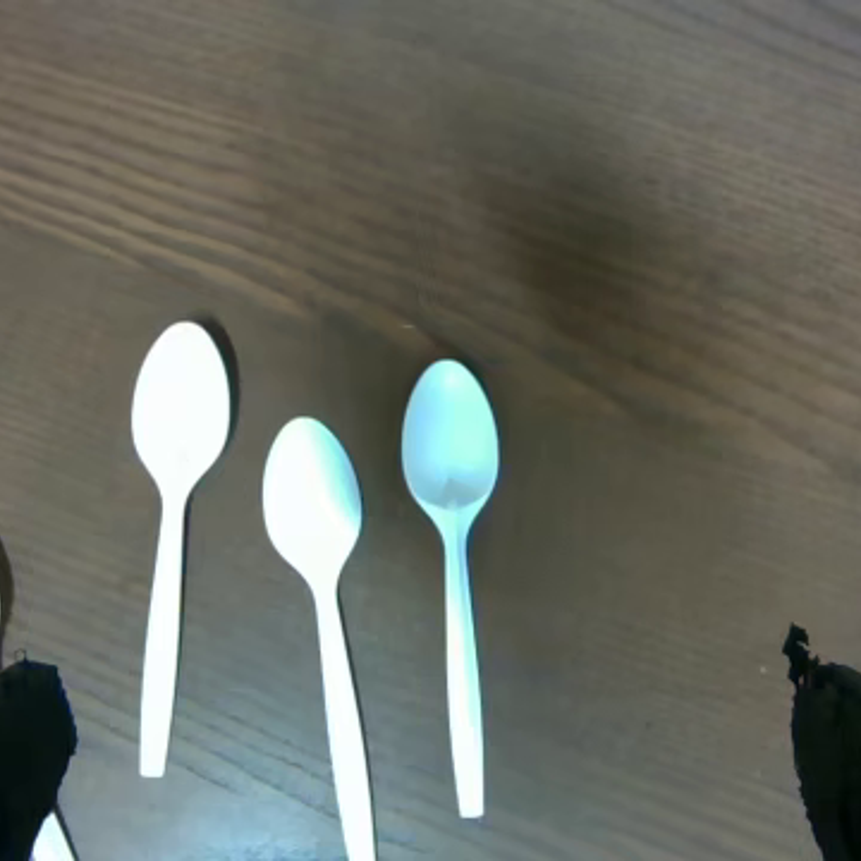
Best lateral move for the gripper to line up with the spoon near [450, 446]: right.
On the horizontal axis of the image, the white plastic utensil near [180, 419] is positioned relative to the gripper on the left.
